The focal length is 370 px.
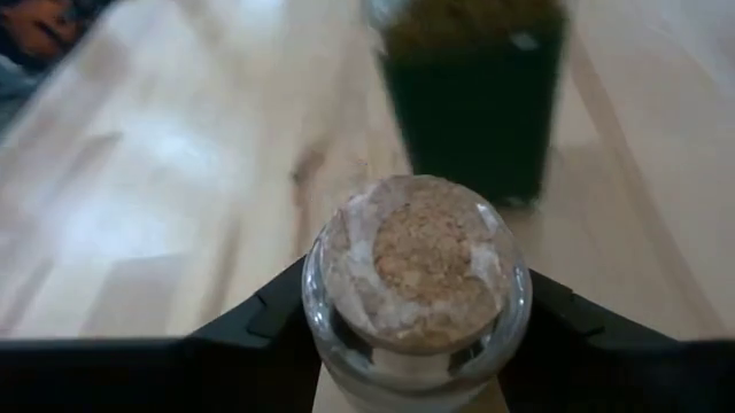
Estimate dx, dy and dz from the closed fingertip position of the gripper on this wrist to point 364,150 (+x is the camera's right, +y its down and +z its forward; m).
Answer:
(-0.011, -0.044, 0.068)

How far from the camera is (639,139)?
0.435ft

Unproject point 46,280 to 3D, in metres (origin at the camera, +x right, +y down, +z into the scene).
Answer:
(-0.162, 0.038, 0.188)

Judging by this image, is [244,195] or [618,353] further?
[244,195]

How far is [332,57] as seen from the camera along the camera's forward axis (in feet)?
0.768

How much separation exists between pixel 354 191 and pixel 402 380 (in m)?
0.105

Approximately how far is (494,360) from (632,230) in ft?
0.267

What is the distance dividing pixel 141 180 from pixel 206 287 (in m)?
0.100

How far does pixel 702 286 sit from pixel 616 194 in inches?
1.40

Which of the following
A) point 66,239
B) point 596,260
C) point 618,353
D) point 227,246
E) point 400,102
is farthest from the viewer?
point 66,239

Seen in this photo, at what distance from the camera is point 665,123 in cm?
13.3

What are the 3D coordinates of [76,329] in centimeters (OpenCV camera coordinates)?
(-12.8, 5.5, 16.4)

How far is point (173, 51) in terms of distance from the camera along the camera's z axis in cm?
31.7

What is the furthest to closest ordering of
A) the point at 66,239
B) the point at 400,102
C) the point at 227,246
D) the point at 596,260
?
the point at 66,239, the point at 227,246, the point at 596,260, the point at 400,102

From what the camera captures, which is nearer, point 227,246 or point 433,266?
point 433,266

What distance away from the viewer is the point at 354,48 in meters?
0.233

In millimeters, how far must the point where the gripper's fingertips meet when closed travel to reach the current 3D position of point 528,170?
48

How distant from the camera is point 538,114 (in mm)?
93

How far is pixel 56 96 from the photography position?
331 millimetres

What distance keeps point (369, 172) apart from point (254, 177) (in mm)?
62

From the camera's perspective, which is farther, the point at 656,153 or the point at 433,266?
the point at 656,153

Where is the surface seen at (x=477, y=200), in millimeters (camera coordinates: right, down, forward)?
(23, -1, 77)

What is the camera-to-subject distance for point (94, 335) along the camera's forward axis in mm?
158

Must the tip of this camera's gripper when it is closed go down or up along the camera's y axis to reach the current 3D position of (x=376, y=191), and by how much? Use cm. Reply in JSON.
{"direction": "up", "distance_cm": 2.2}

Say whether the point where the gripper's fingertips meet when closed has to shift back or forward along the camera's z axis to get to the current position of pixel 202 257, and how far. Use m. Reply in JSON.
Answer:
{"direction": "forward", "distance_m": 0.058}

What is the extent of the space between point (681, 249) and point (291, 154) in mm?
160

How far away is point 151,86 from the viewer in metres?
0.289
